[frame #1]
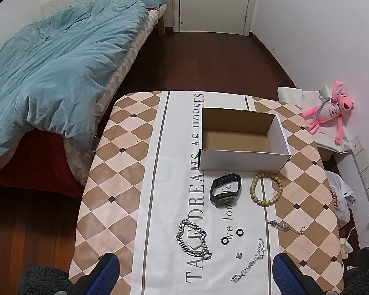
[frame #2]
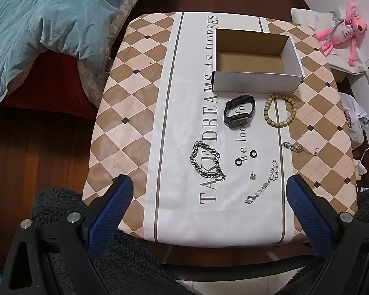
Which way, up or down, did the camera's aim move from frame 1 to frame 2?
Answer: down
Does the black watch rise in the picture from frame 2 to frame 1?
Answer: no
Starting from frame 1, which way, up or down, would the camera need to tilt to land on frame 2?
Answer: down
